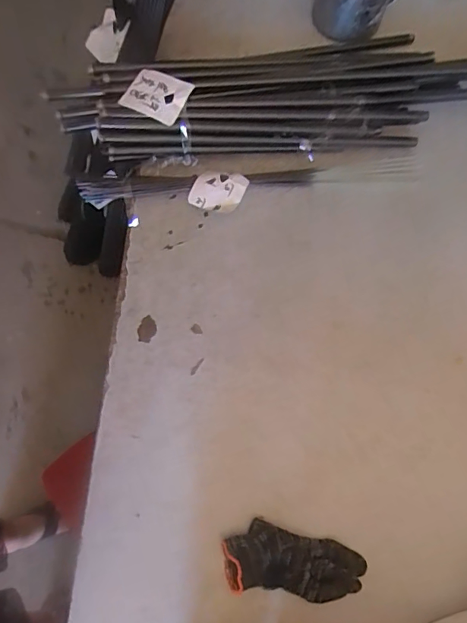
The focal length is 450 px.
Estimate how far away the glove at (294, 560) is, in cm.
54.9
